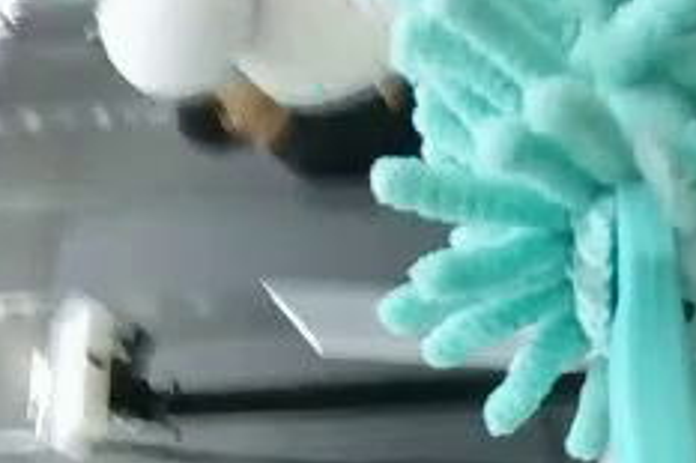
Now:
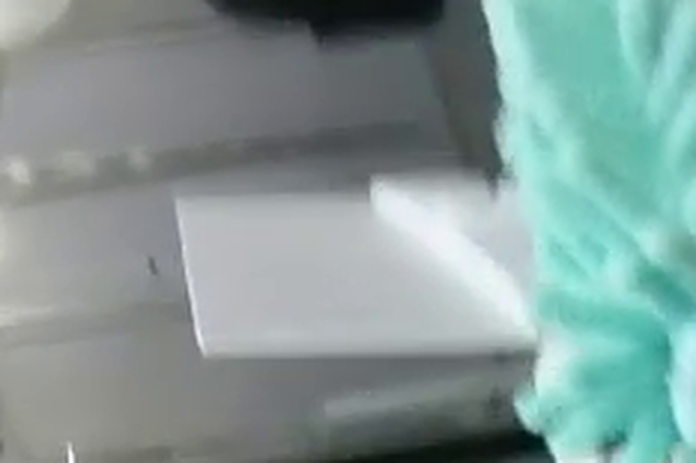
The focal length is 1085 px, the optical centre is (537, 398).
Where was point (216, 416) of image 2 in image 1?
out of view
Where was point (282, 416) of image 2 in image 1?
out of view
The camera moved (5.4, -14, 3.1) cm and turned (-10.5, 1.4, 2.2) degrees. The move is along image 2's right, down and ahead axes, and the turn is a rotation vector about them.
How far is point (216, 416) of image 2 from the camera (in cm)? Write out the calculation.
Same point in image 1: out of view, so can't triangulate
Depth ≈ 314.2 cm
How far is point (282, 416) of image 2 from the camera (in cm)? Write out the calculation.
Same point in image 1: out of view, so can't triangulate
Depth ≈ 318.8 cm
